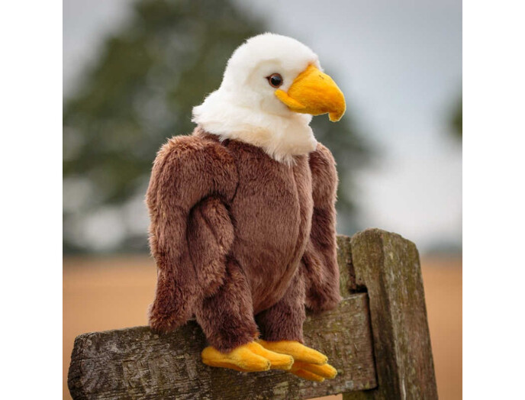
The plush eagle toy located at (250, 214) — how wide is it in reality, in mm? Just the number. 159
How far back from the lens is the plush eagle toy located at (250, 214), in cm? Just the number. 85.4
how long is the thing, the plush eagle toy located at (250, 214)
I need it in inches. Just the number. 11.2
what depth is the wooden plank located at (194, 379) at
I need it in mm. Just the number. 901
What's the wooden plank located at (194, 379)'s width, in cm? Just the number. 7.0
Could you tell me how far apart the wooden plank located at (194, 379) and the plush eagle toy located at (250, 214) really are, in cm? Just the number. 16.3
